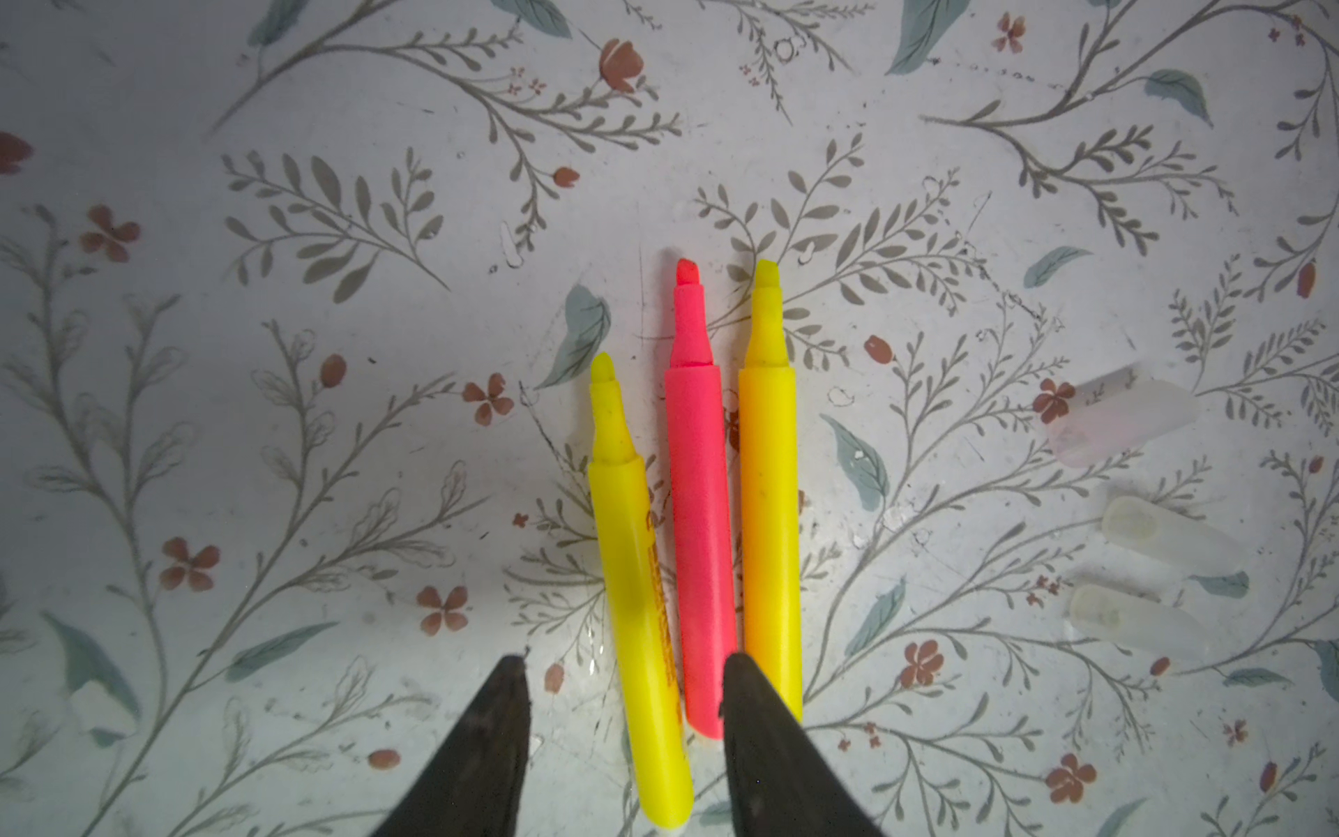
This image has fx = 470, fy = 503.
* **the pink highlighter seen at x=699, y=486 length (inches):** 4.8
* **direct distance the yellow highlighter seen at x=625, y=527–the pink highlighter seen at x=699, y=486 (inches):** 0.9
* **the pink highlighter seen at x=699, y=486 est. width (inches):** 0.6
